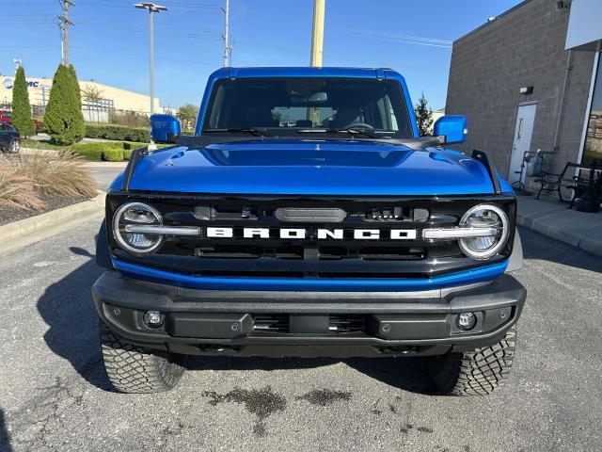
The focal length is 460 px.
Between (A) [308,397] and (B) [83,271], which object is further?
(B) [83,271]

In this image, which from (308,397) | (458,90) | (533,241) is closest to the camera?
(308,397)

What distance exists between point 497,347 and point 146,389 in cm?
194

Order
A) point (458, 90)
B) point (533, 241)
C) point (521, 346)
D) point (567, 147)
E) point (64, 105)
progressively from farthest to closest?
1. point (64, 105)
2. point (458, 90)
3. point (567, 147)
4. point (533, 241)
5. point (521, 346)

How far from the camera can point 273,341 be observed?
2018mm

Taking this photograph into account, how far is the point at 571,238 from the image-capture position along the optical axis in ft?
23.4

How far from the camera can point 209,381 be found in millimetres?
2842

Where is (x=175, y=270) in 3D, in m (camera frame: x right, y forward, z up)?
(-0.57, 2.07, -0.20)

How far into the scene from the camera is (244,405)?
2.60m

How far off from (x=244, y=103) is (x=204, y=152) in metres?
1.08

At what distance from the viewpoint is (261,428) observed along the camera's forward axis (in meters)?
2.40

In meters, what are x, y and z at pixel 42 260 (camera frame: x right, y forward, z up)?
(-2.99, 5.32, -0.40)

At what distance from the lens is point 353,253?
2074 mm

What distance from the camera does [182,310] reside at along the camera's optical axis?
1971 mm

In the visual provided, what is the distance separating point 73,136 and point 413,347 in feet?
86.5

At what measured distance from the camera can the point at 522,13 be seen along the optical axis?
13305 millimetres

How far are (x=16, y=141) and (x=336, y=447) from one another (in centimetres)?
2190

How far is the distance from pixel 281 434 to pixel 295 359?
0.78m

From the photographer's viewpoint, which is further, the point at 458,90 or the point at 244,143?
the point at 458,90

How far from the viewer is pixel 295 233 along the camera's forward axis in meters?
2.02

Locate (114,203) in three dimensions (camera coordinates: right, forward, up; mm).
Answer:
(-848, 2084, 100)

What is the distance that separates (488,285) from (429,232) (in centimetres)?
39

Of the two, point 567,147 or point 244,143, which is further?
point 567,147
